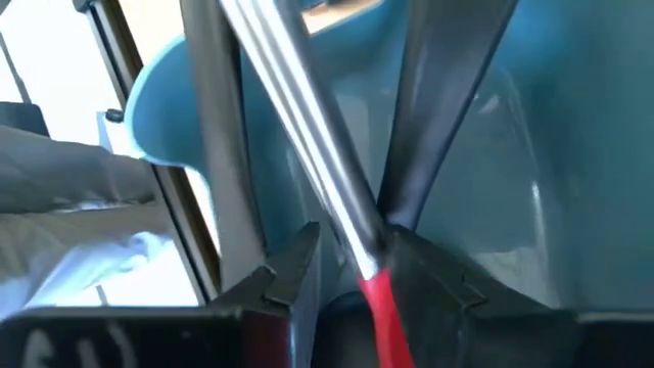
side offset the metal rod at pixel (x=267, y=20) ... left: 2.4 centimeters
